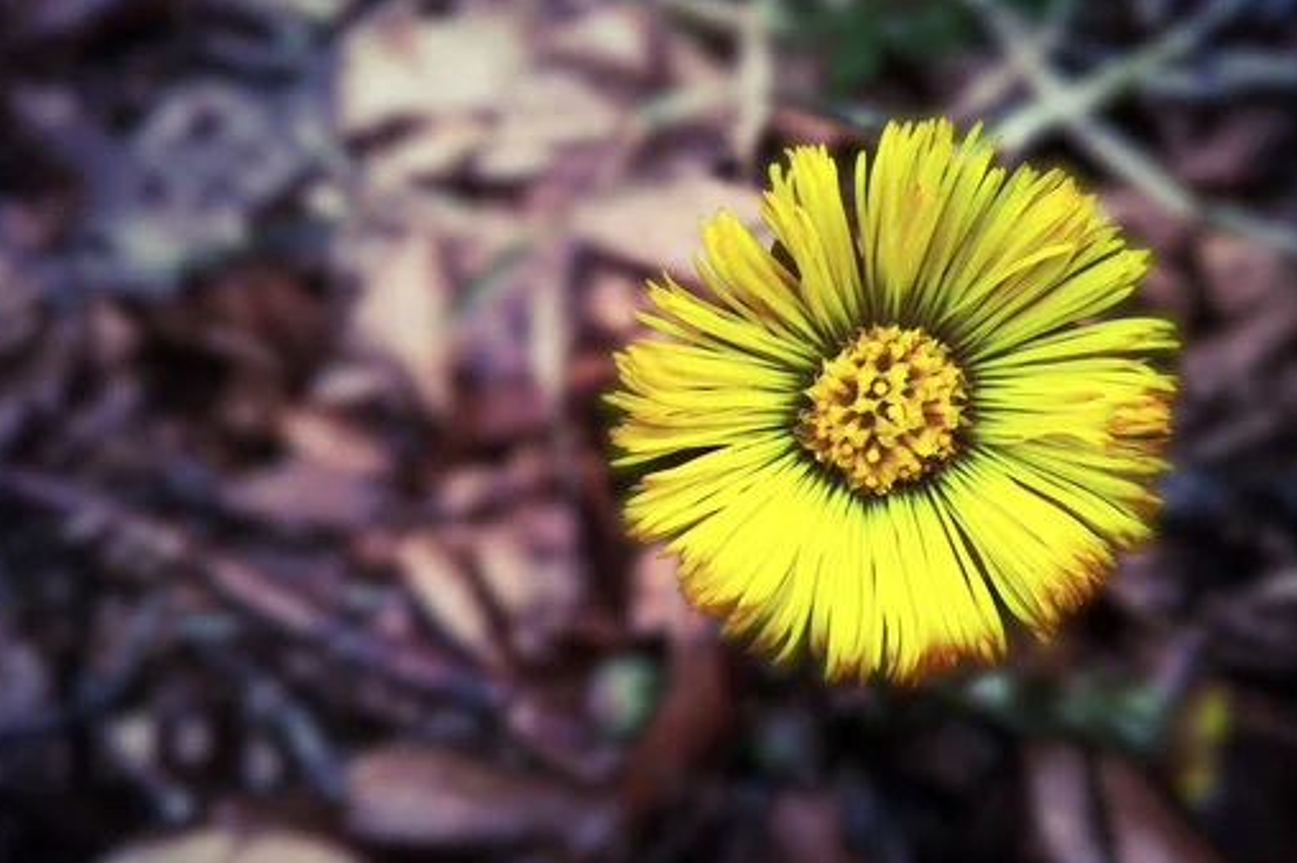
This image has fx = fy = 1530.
[INFO] the yellow flower at 897,407 width (real): 2.6cm
[INFO] the yellow center disc at 884,409 depth (from camera): 7.7cm
[INFO] direct distance the yellow center disc at 884,409–the yellow flower at 897,407: 0.1cm
